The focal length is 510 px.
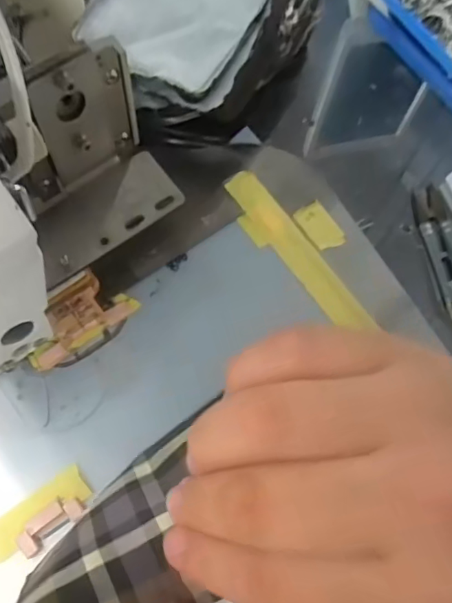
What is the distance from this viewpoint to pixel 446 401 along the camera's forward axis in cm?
13.0

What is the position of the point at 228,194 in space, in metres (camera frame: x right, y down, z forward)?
(0.001, -0.079, 0.419)

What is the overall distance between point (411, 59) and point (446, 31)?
39 mm

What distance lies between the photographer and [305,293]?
15.40 inches

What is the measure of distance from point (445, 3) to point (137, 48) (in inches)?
11.05

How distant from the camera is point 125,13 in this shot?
1.349ft

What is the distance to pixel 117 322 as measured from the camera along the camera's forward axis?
14.69 inches

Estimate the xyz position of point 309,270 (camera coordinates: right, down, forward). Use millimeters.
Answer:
(62, -20, 399)

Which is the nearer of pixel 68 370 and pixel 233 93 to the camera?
pixel 68 370

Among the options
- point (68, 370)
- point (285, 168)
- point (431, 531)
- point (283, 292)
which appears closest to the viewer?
point (431, 531)

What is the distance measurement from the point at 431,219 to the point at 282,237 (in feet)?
0.384

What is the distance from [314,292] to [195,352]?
0.102 m

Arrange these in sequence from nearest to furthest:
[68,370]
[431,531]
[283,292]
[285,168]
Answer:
[431,531] → [68,370] → [283,292] → [285,168]

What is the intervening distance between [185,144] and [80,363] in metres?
0.207

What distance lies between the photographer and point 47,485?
1.042ft

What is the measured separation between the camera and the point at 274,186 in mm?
424

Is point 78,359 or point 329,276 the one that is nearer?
point 78,359

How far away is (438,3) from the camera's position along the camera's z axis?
50.6 cm

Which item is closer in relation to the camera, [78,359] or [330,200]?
[78,359]

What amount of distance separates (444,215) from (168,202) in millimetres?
217

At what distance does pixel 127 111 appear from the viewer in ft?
1.189

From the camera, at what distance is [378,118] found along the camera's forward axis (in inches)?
17.95

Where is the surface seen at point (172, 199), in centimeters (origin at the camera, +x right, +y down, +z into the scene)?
(-3.8, -6.7, 37.2)
